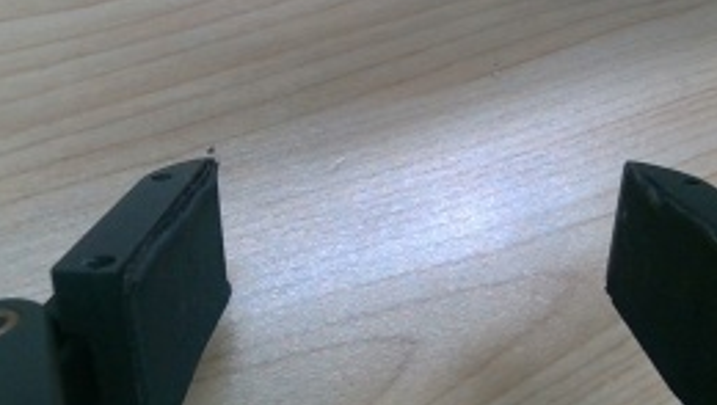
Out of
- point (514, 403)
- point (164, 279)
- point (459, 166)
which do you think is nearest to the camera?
point (164, 279)

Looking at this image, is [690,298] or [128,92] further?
[128,92]

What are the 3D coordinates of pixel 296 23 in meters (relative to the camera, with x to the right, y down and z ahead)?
(-0.015, -0.044, 0.147)

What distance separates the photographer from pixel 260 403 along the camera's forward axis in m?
0.11

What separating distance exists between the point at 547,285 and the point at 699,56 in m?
0.09

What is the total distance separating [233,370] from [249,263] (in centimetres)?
2.1

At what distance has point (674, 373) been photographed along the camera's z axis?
85 millimetres

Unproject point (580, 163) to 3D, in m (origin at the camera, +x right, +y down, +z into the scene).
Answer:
(0.053, -0.009, 0.142)

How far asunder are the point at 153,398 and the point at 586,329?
88 mm

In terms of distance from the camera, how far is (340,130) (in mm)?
135

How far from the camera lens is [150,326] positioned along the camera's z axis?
72 mm

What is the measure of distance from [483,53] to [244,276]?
0.275 ft

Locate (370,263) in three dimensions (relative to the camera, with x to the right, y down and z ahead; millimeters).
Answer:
(3, 12, 122)

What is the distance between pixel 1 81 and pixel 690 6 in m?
0.18

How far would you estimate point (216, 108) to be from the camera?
0.434ft

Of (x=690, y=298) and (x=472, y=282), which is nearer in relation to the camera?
(x=690, y=298)

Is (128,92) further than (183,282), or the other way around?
(128,92)

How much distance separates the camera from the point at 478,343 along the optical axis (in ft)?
0.39

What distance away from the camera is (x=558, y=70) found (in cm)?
15.4

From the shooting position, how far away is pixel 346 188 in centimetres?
12.9

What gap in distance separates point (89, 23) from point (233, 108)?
0.127ft

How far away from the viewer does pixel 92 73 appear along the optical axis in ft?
0.43

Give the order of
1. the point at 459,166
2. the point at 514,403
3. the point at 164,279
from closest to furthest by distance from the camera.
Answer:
the point at 164,279 → the point at 514,403 → the point at 459,166
